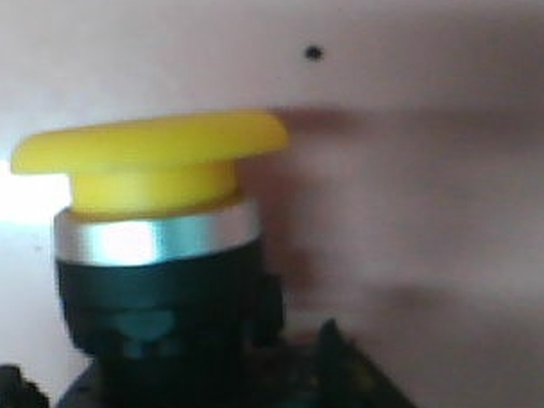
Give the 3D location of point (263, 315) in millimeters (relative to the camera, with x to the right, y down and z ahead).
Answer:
(-1, 14, 113)

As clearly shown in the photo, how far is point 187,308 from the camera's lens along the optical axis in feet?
0.33

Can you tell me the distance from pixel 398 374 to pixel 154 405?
6.3 cm

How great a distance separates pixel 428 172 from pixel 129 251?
6.9 centimetres

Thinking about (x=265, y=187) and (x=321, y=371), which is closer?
(x=321, y=371)

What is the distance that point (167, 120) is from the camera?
0.10 meters

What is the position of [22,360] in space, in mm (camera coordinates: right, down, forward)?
(-45, 28, 155)

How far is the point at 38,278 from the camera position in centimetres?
15.4

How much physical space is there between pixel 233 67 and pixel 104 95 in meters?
0.02

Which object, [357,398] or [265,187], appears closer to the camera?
[357,398]

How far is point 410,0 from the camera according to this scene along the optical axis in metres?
0.15

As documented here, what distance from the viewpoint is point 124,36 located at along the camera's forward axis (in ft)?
0.50

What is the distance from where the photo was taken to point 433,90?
0.15 meters

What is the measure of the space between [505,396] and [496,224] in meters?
0.03

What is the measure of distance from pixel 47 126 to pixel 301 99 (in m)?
0.04

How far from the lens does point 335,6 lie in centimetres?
15.1

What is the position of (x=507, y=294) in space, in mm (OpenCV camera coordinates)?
(39, 15, 154)

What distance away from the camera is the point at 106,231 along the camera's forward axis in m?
0.10

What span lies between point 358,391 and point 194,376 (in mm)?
19

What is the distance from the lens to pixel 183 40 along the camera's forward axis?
0.15m
